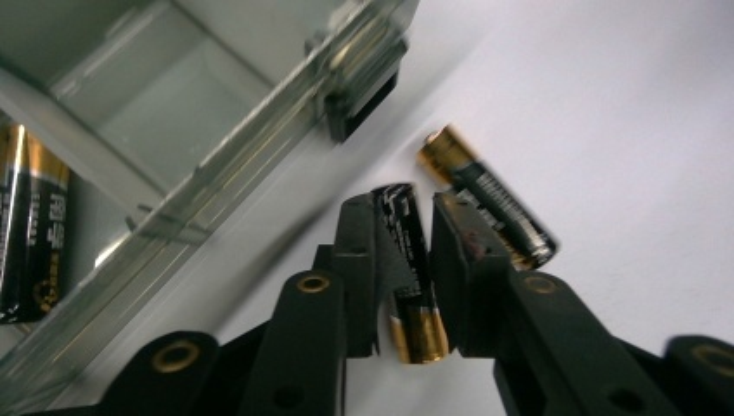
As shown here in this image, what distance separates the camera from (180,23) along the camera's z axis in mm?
118

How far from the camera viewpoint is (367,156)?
0.390ft

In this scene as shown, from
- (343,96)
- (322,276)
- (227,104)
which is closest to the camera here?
(322,276)

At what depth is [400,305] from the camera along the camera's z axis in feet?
0.302

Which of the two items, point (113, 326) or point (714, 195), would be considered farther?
point (714, 195)

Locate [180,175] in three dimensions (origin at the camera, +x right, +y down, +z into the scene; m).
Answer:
(-0.055, -0.010, 0.110)

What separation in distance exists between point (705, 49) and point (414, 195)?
0.452 ft

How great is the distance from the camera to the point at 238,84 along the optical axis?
117mm

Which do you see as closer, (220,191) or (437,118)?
(220,191)

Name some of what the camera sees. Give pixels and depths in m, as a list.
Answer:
- box [199, 130]: 0.113 m
- battery [407, 260]: 0.094 m

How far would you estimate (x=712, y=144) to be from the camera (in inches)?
5.36

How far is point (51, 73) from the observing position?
0.105 m

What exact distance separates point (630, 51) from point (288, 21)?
0.411ft

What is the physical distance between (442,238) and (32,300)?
0.099 m

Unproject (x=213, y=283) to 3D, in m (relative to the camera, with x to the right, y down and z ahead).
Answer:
(-0.044, 0.021, 0.107)

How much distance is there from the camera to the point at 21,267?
9.0cm

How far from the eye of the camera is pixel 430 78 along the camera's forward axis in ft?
0.415

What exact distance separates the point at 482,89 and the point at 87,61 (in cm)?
12.3
